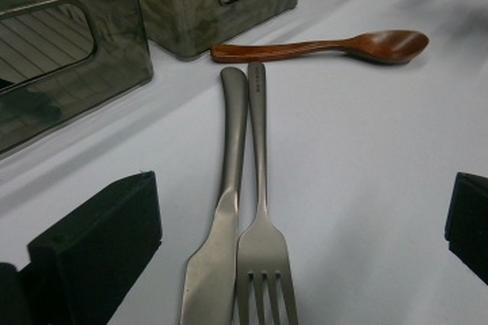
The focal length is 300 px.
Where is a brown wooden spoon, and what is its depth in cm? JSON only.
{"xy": [387, 46], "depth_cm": 24.0}
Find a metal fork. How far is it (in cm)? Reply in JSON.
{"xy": [263, 264], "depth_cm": 13.1}
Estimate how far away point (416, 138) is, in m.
0.199
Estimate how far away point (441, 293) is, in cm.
13.6
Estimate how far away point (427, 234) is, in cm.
15.5
